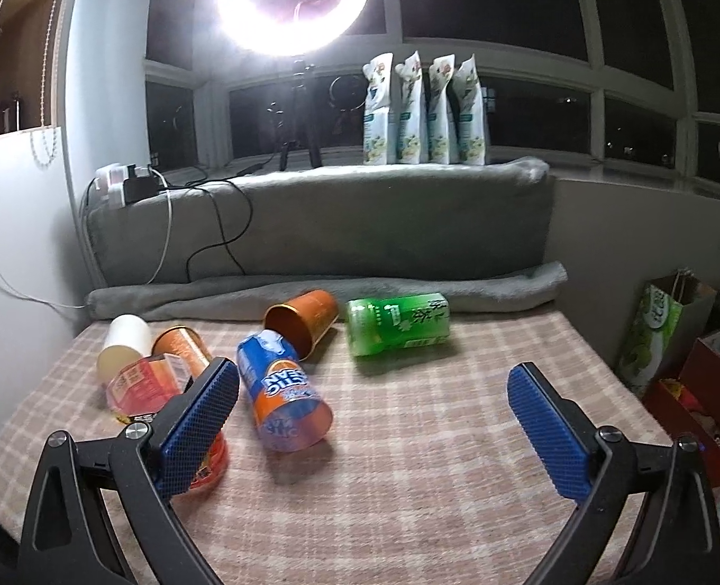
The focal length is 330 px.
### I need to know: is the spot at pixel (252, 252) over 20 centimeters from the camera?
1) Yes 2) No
1

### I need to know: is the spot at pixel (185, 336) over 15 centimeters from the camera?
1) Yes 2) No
1

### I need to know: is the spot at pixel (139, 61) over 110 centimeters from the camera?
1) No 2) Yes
1

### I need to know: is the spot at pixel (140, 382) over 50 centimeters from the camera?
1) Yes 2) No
2

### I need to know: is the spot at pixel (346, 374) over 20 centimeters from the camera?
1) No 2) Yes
2

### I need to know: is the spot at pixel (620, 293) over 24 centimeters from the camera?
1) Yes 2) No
1

